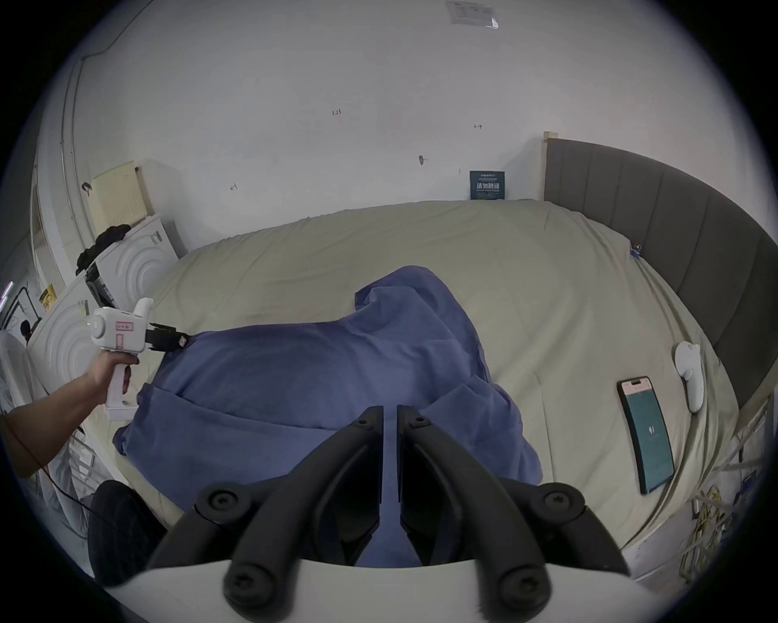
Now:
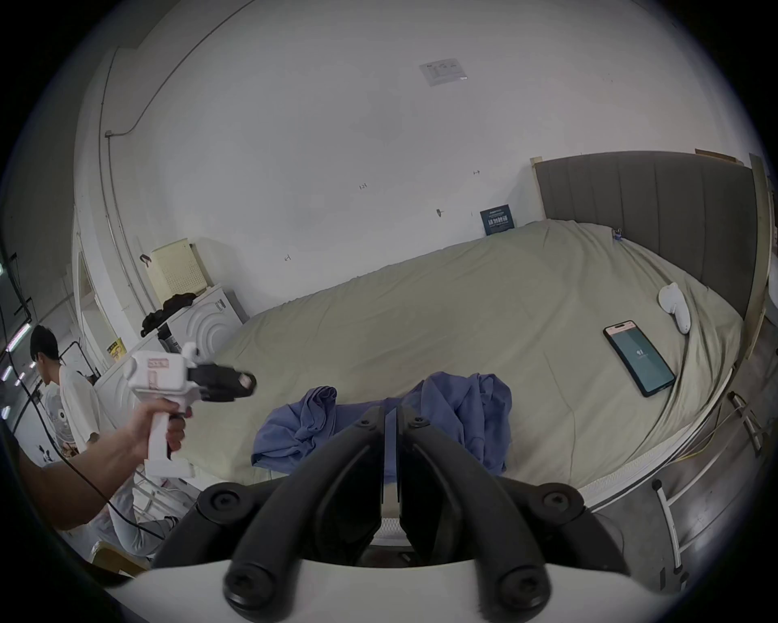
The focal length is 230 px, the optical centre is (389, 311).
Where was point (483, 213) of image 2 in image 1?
[473, 173]
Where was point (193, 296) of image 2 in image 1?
[128, 228]
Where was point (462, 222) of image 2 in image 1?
[446, 178]
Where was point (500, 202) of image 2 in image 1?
[496, 167]
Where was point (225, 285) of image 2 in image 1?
[165, 215]
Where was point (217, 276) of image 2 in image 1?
[159, 204]
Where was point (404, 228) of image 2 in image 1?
[375, 170]
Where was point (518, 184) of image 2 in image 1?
[522, 154]
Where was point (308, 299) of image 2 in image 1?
[247, 238]
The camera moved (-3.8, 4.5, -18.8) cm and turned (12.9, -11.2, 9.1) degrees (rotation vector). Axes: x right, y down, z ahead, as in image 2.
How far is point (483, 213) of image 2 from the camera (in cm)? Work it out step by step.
In image 1: (473, 173)
Lens distortion: too large to triangulate
Estimated depth ~ 113.3 cm
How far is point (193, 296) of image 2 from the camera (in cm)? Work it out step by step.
In image 1: (128, 228)
Lens distortion: too large to triangulate
Estimated depth ~ 116.3 cm
